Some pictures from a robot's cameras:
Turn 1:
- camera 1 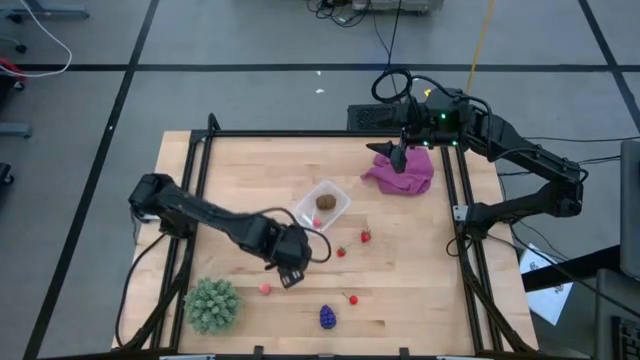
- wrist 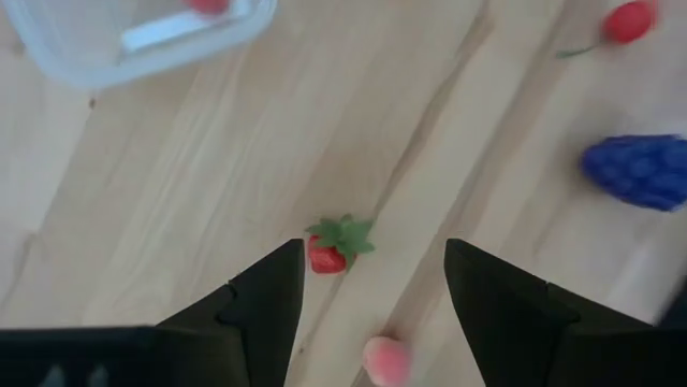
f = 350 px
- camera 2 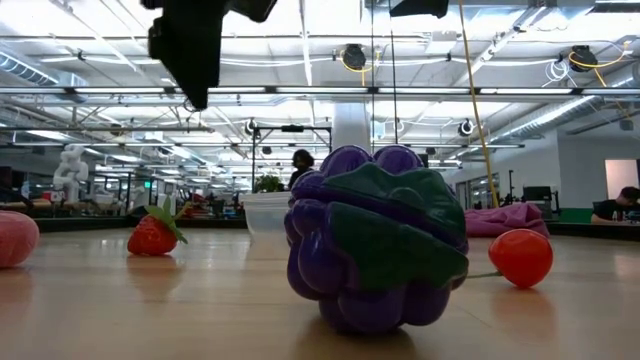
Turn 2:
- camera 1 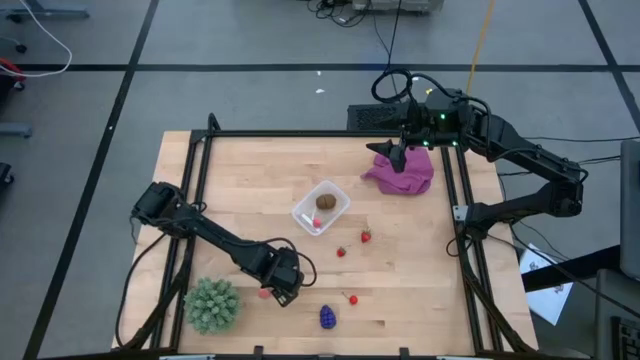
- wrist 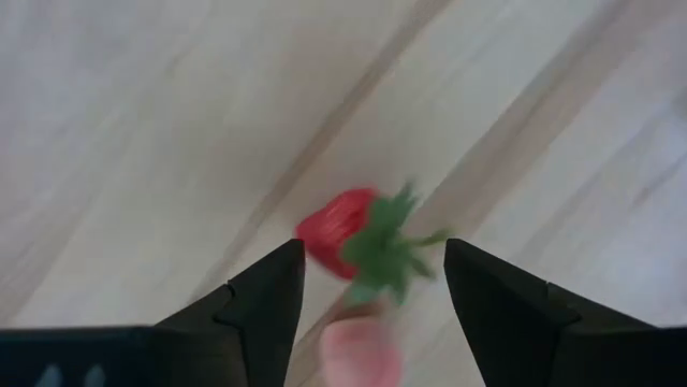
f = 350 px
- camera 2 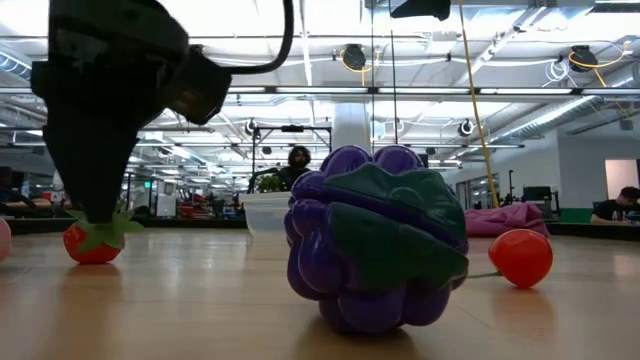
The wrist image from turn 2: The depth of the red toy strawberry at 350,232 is 124 mm.
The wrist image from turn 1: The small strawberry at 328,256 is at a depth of 217 mm.
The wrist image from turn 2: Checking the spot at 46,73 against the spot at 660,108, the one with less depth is the spot at 46,73.
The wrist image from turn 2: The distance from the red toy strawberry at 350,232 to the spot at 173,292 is 73 mm.
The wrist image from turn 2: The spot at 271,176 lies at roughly 123 mm from the camera.
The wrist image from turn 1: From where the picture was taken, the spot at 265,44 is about 217 mm away.
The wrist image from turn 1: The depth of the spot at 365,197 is 234 mm.
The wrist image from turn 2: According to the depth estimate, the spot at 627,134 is 132 mm from the camera.
